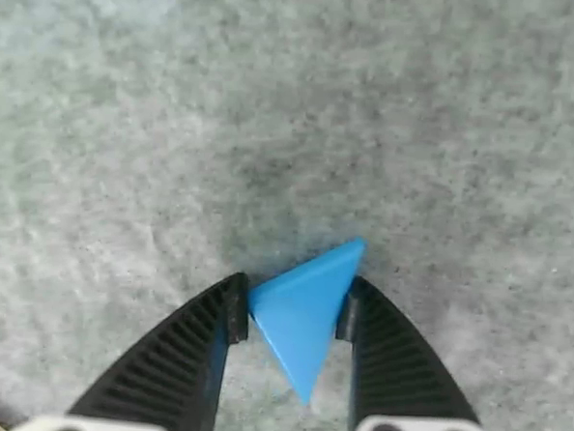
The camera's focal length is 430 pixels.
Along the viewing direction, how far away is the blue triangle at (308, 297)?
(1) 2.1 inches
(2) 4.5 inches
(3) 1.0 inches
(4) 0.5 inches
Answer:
2
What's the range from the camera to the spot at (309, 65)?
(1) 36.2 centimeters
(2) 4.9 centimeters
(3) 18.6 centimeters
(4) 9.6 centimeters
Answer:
4
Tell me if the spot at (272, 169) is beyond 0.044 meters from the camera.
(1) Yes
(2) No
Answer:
1
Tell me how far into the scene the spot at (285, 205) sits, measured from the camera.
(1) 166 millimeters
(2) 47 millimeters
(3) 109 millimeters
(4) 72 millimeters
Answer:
3
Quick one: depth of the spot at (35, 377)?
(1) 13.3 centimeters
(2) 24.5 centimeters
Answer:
1
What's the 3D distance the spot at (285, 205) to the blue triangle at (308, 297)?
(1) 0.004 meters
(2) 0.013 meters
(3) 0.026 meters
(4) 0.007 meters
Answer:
3
